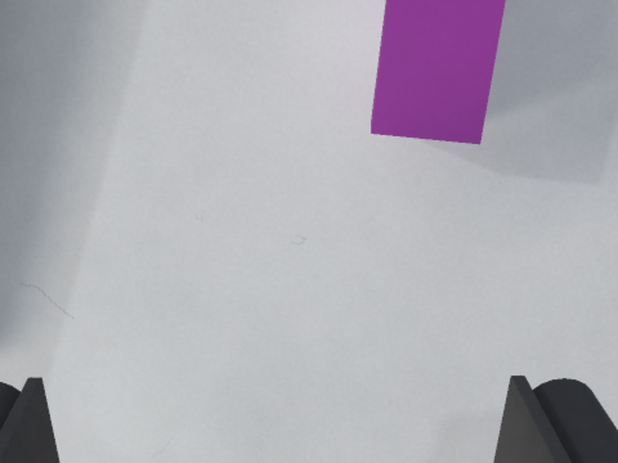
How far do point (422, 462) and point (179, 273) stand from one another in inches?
2.80

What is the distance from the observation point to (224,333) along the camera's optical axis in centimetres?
14.7

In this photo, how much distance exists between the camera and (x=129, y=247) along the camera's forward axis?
0.143m

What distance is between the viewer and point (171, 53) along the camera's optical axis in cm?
13.0

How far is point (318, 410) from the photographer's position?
0.151 m

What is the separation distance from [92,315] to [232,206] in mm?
44

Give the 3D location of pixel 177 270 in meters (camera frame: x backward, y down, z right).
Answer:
(-0.144, 0.009, -0.030)

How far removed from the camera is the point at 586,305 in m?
0.138

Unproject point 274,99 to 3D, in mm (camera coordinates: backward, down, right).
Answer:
(-131, -27, -7)

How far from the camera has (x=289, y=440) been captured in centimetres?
15.4

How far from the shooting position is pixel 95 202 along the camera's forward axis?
14.1 centimetres

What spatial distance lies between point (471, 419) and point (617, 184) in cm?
5.9

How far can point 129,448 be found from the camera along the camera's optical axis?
0.520 ft
